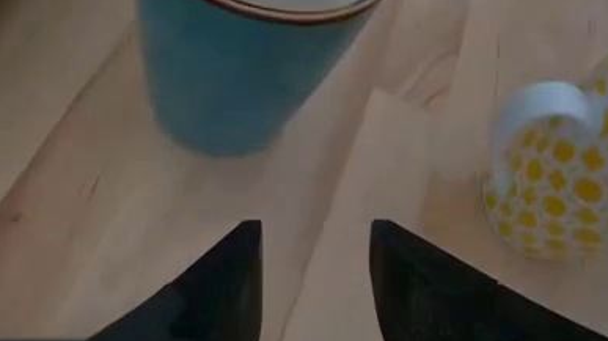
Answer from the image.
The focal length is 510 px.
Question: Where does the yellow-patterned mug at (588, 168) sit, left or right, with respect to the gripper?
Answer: right

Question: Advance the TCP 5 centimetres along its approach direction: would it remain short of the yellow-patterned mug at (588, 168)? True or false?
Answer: true

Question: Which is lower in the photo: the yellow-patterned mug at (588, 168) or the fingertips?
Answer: the fingertips

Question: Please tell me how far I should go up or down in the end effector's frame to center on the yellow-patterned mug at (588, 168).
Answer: 2.0 centimetres down

